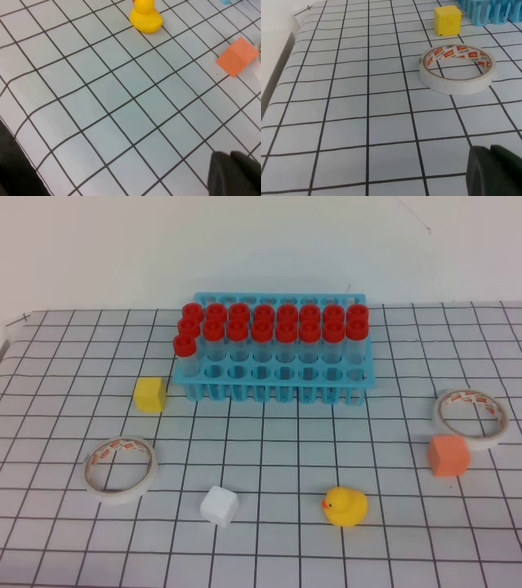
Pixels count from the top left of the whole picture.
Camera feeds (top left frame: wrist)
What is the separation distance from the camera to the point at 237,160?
8.9cm

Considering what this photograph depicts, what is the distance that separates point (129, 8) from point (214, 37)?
14.4 centimetres

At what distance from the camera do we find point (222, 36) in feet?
1.34

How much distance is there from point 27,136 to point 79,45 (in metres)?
0.14

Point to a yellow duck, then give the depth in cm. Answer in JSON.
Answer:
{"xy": [145, 16], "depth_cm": 35.7}

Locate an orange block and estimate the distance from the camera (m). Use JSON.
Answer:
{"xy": [237, 57], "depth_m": 0.348}

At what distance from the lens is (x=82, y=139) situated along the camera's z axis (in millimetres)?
279

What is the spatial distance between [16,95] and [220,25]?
0.34 metres

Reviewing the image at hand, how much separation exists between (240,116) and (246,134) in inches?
1.00

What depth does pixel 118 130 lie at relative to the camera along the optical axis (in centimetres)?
29.4

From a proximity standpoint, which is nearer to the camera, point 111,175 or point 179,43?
point 111,175

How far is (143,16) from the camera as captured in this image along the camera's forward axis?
0.36 m

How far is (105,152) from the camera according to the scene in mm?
278

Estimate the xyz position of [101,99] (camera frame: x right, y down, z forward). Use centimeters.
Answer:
(-3.1, -0.7, 30.6)

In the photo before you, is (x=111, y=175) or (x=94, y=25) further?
(x=94, y=25)

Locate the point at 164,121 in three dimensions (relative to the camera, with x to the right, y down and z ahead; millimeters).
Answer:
(49, 20, 314)

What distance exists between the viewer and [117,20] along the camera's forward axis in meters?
0.37

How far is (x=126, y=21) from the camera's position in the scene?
373 millimetres
